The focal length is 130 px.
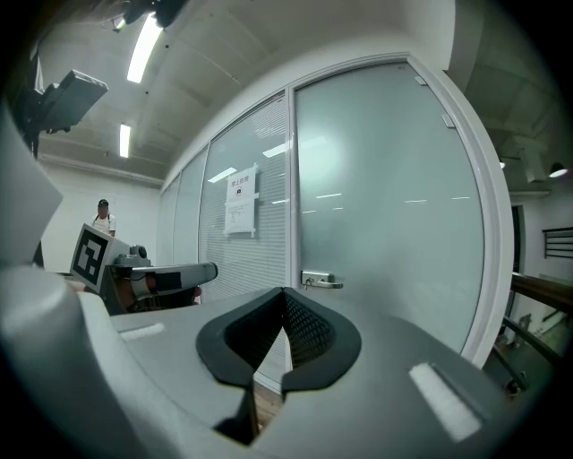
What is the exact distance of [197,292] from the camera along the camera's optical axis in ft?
0.512

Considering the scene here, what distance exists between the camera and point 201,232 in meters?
1.136

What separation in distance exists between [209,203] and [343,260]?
1.139m

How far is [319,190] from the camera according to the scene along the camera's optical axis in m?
0.612

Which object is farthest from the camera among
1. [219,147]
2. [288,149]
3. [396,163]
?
[219,147]

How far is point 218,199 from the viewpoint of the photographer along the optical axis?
3.340 ft

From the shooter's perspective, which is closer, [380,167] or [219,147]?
[380,167]

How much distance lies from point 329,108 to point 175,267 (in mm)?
930

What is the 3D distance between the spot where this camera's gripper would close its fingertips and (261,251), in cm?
64.3

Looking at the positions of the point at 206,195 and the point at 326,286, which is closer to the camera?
the point at 326,286

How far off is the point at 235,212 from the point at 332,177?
2.087ft

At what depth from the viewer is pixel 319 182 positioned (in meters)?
0.615

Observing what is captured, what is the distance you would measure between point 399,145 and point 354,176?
24.8 cm

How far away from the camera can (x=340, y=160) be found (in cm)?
56.2

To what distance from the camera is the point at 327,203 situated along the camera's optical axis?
1.927ft

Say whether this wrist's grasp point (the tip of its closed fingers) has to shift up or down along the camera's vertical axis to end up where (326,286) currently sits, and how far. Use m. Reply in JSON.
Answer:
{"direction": "down", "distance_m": 0.209}

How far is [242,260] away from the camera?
2.653 feet

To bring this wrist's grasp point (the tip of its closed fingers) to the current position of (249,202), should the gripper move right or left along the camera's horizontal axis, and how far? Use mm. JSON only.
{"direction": "left", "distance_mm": 229}

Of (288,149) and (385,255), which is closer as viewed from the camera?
(385,255)

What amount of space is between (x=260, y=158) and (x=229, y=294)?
961 millimetres

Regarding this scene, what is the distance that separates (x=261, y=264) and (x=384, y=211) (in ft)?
2.108

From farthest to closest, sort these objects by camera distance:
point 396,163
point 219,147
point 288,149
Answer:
point 219,147 > point 288,149 > point 396,163

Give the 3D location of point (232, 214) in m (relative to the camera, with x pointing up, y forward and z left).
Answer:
(0.082, 0.885, 0.380)

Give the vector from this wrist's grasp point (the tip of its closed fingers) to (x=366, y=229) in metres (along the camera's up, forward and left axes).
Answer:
(0.040, 0.383, -0.321)

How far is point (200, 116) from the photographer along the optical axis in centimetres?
183.3

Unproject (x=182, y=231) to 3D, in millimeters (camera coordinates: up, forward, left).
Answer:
(-66, 1480, 1362)

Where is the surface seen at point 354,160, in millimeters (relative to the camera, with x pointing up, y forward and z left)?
(296, 526, -300)
